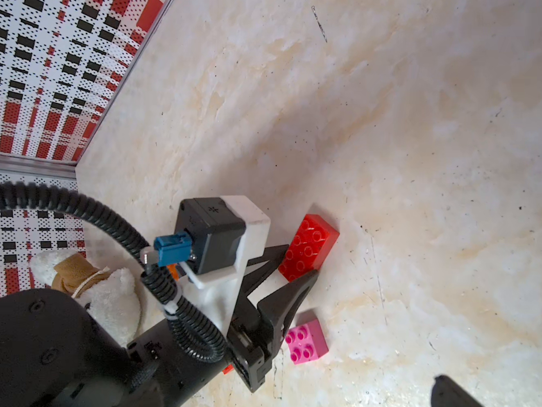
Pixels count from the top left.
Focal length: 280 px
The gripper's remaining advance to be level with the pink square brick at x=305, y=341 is 5.3 in.
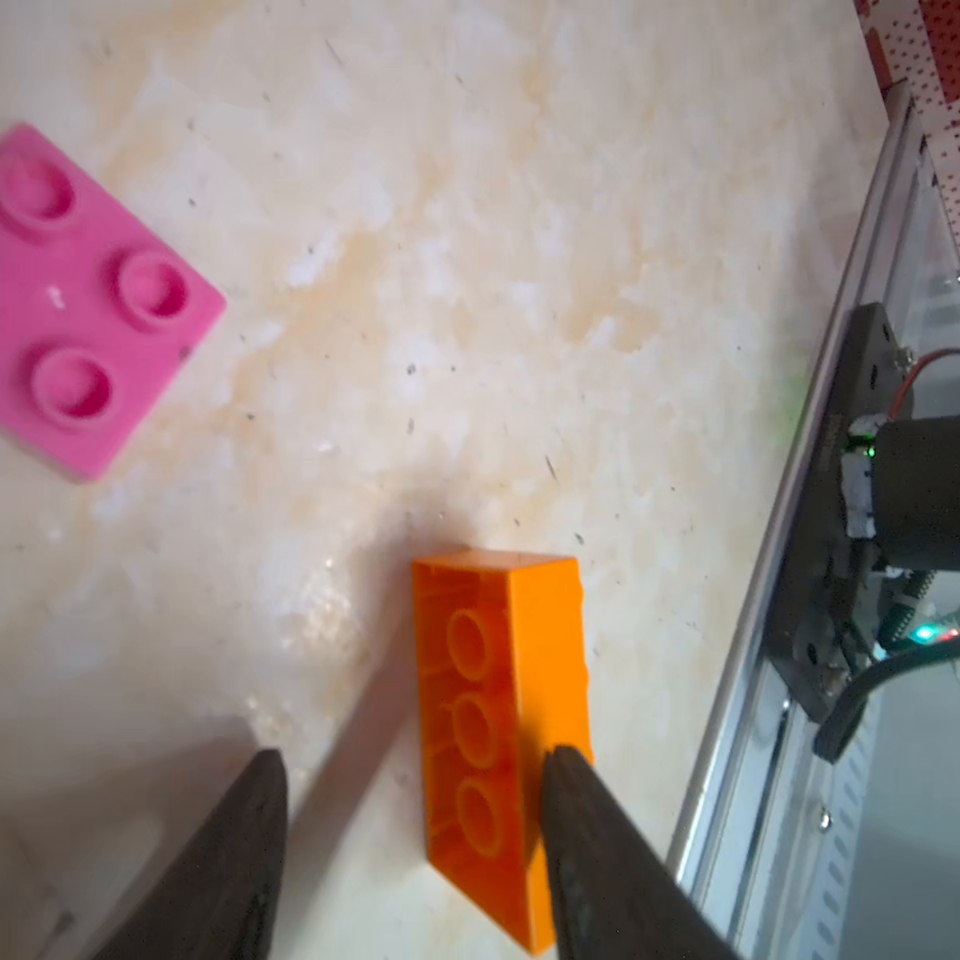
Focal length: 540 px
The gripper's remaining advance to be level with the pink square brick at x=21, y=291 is 0.3 in.
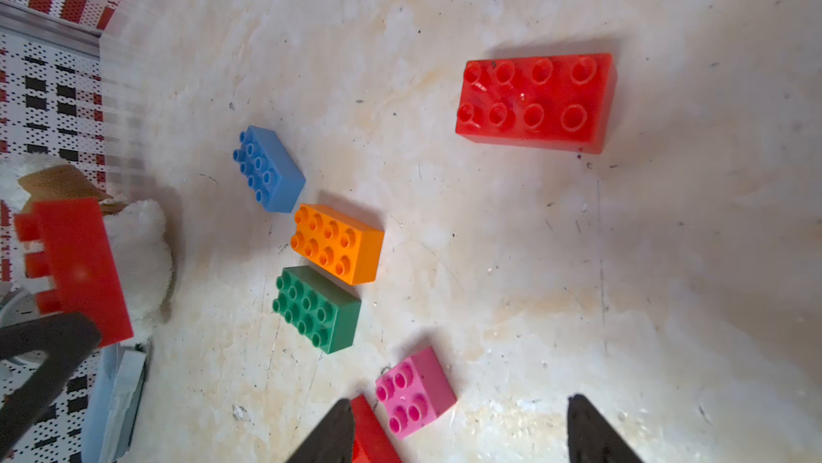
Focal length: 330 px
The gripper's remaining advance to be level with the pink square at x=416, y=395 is 2.2 in.
